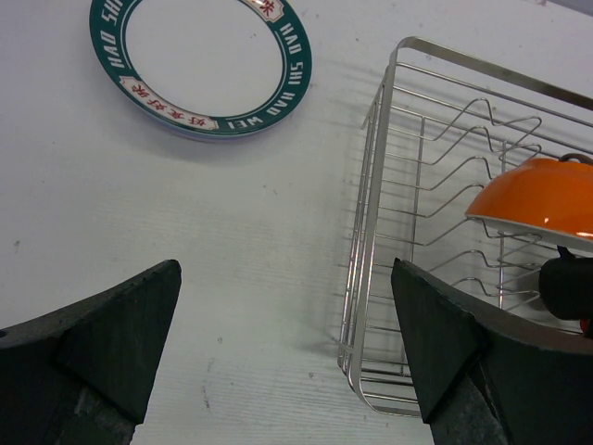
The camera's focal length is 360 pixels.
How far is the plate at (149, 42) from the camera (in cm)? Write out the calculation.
True size ≈ 18.5 cm
Edge pixels: (105, 69), (310, 69)
Size in the image = 310 - 105 = 205 px
Distance from the camera = focal length × true size / size in the image = 360 × 18.5 / 205 = 32.5 cm
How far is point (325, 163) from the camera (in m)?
0.389
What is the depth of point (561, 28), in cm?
52.9
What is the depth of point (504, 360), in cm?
6.7
